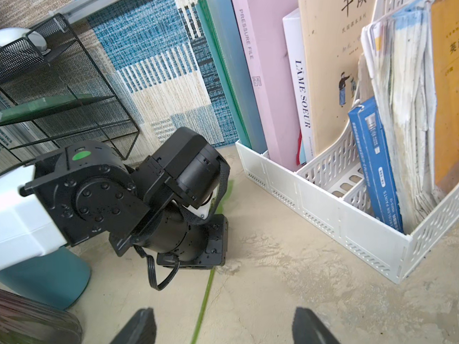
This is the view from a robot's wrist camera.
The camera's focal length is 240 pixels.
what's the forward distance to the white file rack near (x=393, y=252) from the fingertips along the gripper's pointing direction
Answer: 15.3cm
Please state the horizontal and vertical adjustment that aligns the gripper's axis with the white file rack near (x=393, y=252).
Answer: 19.4cm right / 9.6cm down
